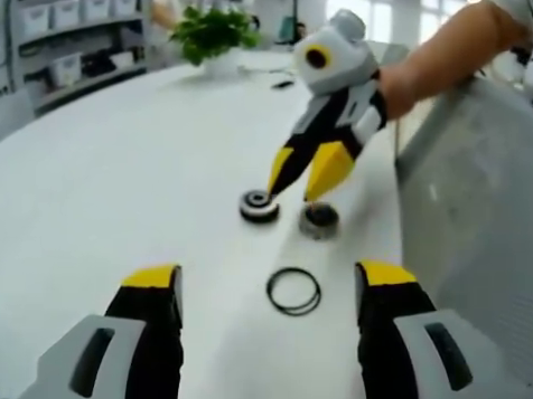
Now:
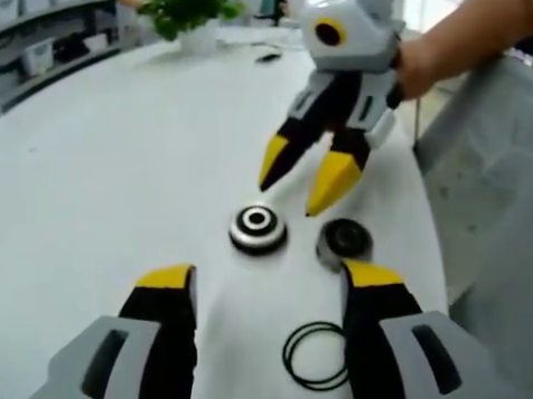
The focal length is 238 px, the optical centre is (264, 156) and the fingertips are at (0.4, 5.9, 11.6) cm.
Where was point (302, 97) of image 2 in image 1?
[305, 117]
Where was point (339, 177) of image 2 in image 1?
[330, 162]
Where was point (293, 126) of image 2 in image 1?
[297, 140]
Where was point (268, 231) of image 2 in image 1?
[265, 206]
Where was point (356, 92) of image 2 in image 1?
[345, 102]
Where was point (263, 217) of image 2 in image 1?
[262, 197]
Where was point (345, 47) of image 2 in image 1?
[330, 68]
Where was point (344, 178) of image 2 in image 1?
[334, 163]
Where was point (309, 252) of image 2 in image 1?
[295, 221]
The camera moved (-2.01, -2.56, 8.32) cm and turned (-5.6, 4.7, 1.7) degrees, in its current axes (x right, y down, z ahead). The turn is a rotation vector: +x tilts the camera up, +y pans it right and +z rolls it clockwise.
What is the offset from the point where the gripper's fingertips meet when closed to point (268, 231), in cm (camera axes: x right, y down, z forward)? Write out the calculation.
Same point in image 1: (265, 206)
Lens distortion: small
Corrected for the turn = (265, 206) rotated by (5.6, -4.7, -1.7) degrees = (247, 182)
Parallax in y = 182 - 231 = -49 px
Pixels from centre = 182 - 156 = 26 px
Depth = (focal length * move down - pixels from centre * move ahead) / parallax = (238 * (-2.56) - 26 * 8.32) / (-49) = (-609.28 - 216.32) / (-49) = -825.6 / (-49) = 16.8 cm
Right of the camera ~ 0.3 cm
Down from the camera ~ 5.5 cm
Offset = (right, down, depth) - fingertips = (0.3, 5.5, 16.8) - (0.4, 5.9, 11.6) = (-0.1, -0.4, 5.2) cm
Is that point where the fingertips would close? no
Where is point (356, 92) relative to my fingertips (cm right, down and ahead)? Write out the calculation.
Same point in image 1: (345, 102)
Lens distortion: too large to triangulate
Depth by eye ~ 20.0 cm
Right of the camera ~ 8.4 cm
Down from the camera ~ -5.9 cm
Offset = (right, down, depth) - fingertips = (8.4, -5.9, 20.0) - (0.4, 5.9, 11.6) = (8.0, -11.8, 8.4) cm
Is that point where the fingertips would close? no
